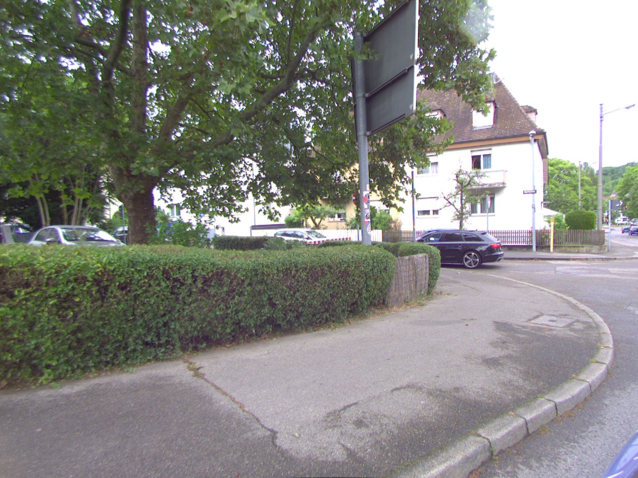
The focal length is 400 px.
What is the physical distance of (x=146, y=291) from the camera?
375 centimetres

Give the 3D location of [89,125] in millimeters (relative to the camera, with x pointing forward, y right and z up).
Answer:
(6425, -3648, 1744)

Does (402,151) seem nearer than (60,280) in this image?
No

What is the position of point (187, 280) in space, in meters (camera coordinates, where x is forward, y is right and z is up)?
(3.98, -1.30, -0.39)

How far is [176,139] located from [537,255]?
1721 cm

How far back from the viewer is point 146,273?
375 centimetres

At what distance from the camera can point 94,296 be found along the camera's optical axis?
11.7 feet

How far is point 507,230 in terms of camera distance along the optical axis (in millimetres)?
25026

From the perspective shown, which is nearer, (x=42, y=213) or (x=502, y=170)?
(x=42, y=213)

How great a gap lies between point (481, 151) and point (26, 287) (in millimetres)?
26636

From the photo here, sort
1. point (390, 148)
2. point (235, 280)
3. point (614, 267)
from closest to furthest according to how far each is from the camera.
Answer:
point (235, 280) → point (390, 148) → point (614, 267)

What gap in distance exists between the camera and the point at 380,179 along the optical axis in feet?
30.5

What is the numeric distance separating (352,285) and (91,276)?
10.7 ft

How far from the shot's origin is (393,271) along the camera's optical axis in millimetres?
6362

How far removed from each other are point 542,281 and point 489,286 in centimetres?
311

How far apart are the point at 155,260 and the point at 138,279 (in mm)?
226

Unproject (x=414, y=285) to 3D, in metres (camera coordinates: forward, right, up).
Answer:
(7.33, 1.80, -0.84)

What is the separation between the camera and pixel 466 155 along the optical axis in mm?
26109

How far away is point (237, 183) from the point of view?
12168 mm

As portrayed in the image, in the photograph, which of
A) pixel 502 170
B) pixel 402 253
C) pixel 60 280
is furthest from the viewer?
pixel 502 170

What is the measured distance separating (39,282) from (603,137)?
3388 cm

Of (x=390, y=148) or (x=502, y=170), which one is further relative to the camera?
(x=502, y=170)

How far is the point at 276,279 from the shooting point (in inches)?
187
